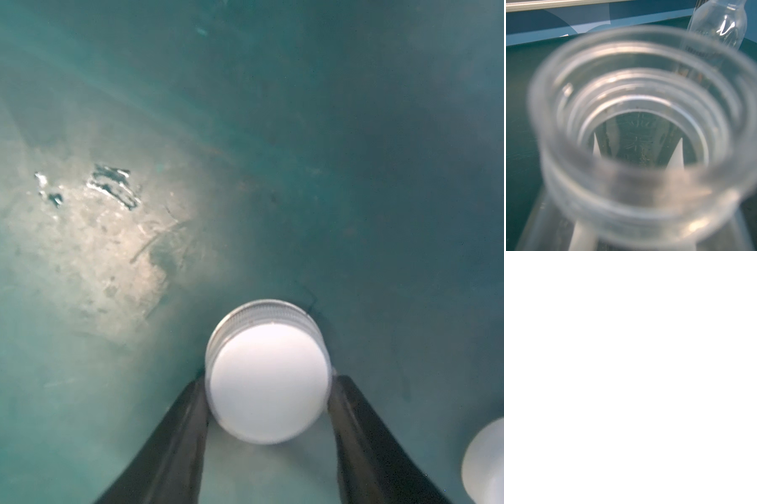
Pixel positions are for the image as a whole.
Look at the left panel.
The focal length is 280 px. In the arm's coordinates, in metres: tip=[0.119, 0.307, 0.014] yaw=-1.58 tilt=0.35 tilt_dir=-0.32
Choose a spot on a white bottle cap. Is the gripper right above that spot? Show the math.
White bottle cap: at (269, 378)
Going straight down, the gripper lands at: (264, 397)
Gap right in the image ≈ 0.001 m
Gap up in the image ≈ 0.011 m
Image right, in the arm's axes = (cos(yaw), sin(yaw)) = (cos(-1.58), sin(-1.58)) = (-0.009, -1.000)
Image up, in the arm's axes = (-sin(yaw), cos(yaw)) = (1.000, -0.009)
Move = gap right × image right + gap up × image up = 0.001 × (-0.009, -1.000) + 0.011 × (1.000, -0.009) = (0.011, -0.001) m
Target = tip + move = (0.119, 0.307) + (0.011, -0.001) = (0.130, 0.306) m
Length of the move = √(0.011² + (-0.001)²) = 0.011 m
Lined up (within 0.02 m)? 0.011 < 0.02, so yes
